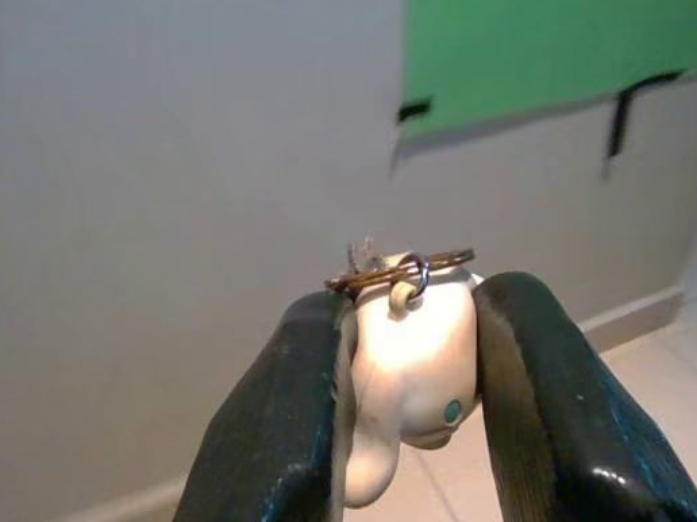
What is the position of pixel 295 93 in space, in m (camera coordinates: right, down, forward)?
(-0.049, -0.154, 0.506)

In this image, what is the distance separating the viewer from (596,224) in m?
0.822

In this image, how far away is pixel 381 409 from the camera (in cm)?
8.3

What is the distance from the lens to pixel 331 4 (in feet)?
1.548

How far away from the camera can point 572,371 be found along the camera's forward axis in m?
0.065

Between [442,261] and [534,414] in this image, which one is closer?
[534,414]

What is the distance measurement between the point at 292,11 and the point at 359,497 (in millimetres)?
455

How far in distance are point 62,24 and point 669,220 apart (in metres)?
0.897

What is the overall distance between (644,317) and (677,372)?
0.108 meters

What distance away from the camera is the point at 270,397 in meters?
0.065

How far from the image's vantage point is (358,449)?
83 mm

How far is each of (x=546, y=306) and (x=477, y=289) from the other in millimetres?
14

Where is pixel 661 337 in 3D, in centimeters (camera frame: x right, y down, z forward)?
(57.8, 14.3, 99.4)

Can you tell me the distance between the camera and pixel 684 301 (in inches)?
41.30

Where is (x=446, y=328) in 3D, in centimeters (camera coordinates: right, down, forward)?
(1.5, 1.1, 8.7)

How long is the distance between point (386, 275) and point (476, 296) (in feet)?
0.050

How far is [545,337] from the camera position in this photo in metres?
0.071

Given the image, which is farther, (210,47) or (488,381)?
(210,47)

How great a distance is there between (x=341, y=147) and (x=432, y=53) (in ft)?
0.426

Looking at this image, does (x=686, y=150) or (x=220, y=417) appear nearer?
(x=220, y=417)

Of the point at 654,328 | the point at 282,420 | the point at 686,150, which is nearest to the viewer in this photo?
the point at 282,420

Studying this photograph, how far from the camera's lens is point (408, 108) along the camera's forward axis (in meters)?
0.562

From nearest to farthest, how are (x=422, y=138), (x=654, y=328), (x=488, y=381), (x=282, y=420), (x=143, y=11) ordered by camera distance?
(x=282, y=420), (x=488, y=381), (x=143, y=11), (x=422, y=138), (x=654, y=328)
